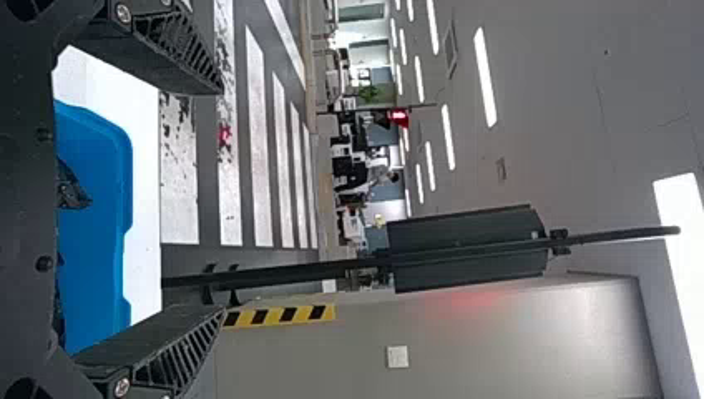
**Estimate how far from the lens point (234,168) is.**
approx. 296.5 centimeters

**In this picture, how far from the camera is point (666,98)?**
approx. 186.8 centimeters

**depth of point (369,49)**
approx. 984.9 centimeters

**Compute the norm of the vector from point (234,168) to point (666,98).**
approx. 285.7 centimeters

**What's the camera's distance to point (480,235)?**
approx. 163.8 centimeters

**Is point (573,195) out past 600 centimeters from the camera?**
no

